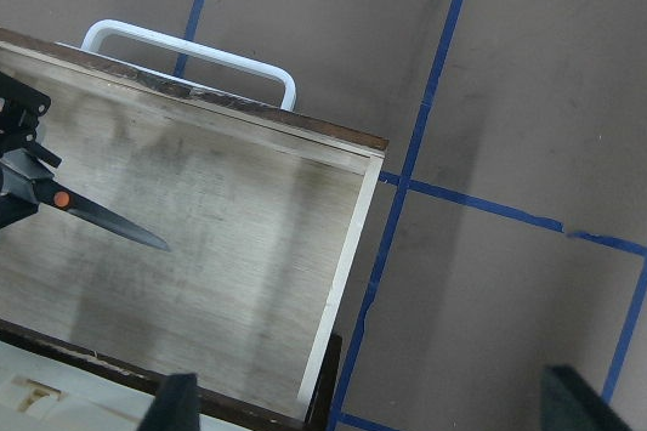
To line the gripper up with the blade at pixel (50,192), it should move 20.1 centimetres left and 2.6 centimetres up.
The forward distance from the fingertips along the approach axis to the blade at pixel (50,192) is 22.9 centimetres.
